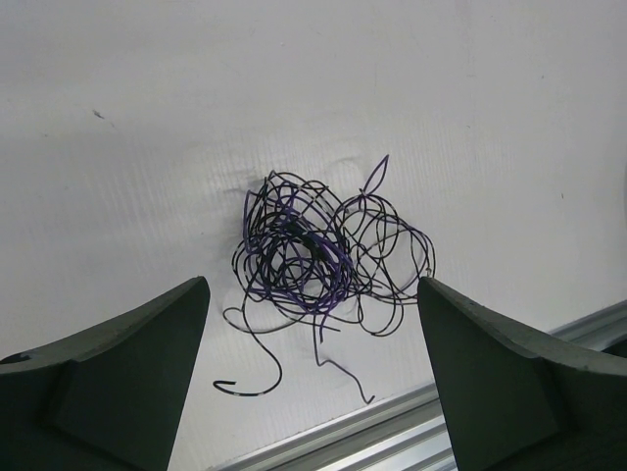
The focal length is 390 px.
Q: distance camera the spot at (132, 125)
Use cm.
A: about 25.2 cm
Q: What distance separates the spot at (331, 131) from the camera (cm)?
A: about 29.8 cm
Q: closer to camera: the spot at (458, 454) or the spot at (558, 402)?
A: the spot at (558, 402)
Q: How far from the camera would you say the spot at (71, 123) is (cm)?
A: about 24.0 cm
Q: Checking: how far is the spot at (374, 27) from my camera right now (cm)?
A: about 30.2 cm
